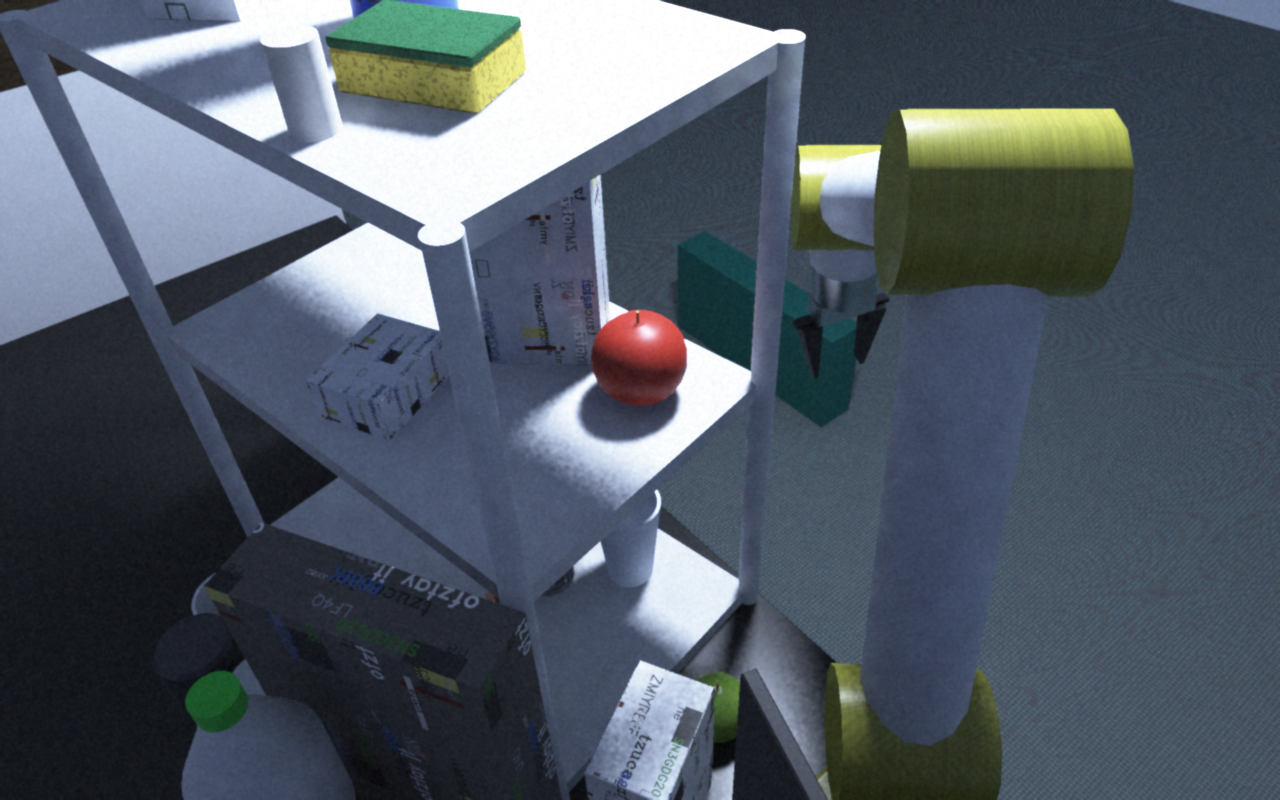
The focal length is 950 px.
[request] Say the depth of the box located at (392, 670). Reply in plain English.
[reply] The box located at (392, 670) sits 581 mm from the camera.
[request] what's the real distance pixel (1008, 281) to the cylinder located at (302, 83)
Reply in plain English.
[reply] The distance from pixel (1008, 281) to the cylinder located at (302, 83) is 360 mm.
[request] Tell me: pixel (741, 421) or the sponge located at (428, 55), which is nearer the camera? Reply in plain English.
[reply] Of pixel (741, 421) and the sponge located at (428, 55), nearest the camera position is the sponge located at (428, 55).
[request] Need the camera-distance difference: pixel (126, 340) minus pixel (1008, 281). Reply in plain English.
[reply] The distance from the camera to pixel (126, 340) minus the distance to pixel (1008, 281) comes out to 841 mm.
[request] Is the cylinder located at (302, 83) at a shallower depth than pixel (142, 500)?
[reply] yes
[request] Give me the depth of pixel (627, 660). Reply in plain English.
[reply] The camera sees pixel (627, 660) at a depth of 884 mm.
